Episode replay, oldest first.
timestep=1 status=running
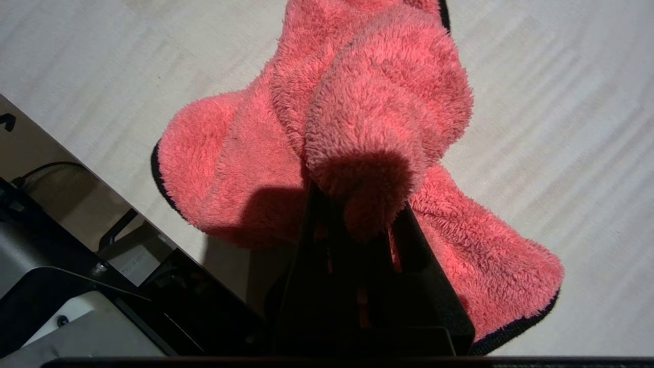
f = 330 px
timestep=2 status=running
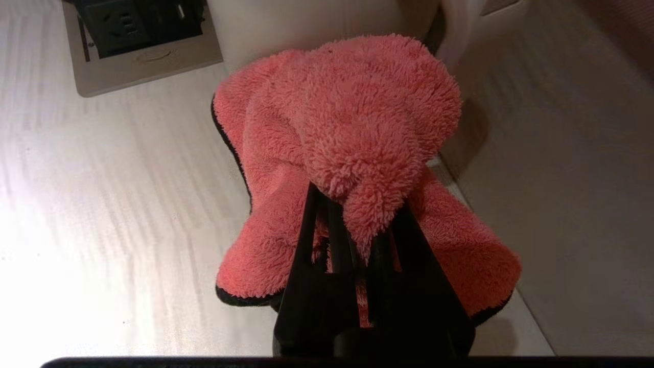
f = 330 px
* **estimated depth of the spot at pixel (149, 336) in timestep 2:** 224 mm
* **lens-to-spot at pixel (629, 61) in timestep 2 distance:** 133 mm
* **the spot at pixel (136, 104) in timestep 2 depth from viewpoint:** 298 mm
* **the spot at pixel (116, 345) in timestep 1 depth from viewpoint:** 235 mm
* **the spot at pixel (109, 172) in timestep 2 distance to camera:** 271 mm
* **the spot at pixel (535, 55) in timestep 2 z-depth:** 163 mm
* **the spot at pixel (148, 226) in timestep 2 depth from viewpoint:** 254 mm
